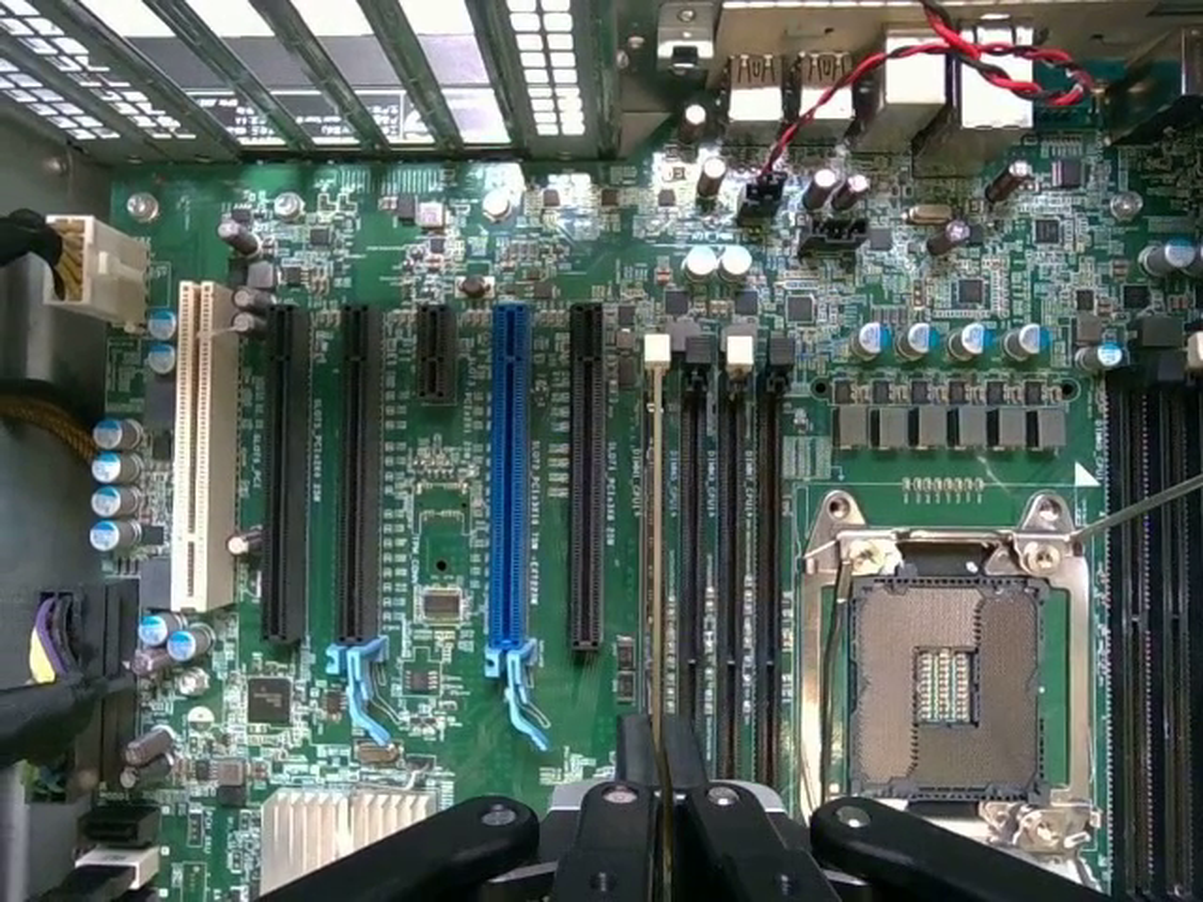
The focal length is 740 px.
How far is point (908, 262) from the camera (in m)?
0.202
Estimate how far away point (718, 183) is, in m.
0.197
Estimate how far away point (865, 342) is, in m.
0.194
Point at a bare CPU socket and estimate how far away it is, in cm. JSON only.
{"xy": [944, 679], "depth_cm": 19.7}
